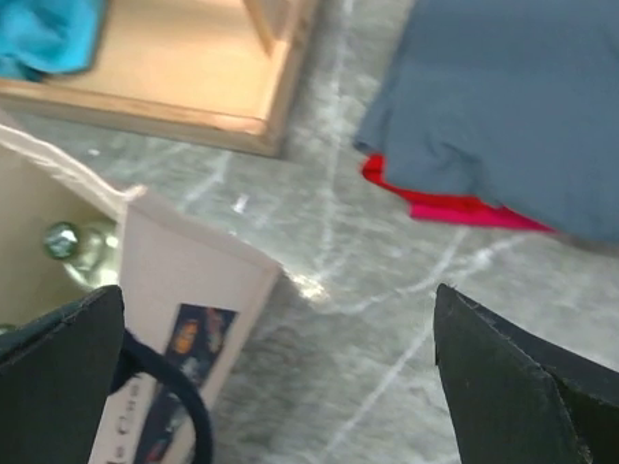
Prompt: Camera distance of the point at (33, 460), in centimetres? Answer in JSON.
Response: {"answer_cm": 9.8}

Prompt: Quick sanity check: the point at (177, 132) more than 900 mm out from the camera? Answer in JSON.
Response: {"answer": false}

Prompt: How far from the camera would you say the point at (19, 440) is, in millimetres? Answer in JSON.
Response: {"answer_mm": 94}

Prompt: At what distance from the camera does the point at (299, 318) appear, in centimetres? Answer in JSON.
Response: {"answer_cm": 49.7}

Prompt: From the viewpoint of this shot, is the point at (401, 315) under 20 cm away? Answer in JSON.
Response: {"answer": false}

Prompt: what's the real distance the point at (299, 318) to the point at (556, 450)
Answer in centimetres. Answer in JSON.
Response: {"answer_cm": 42.5}

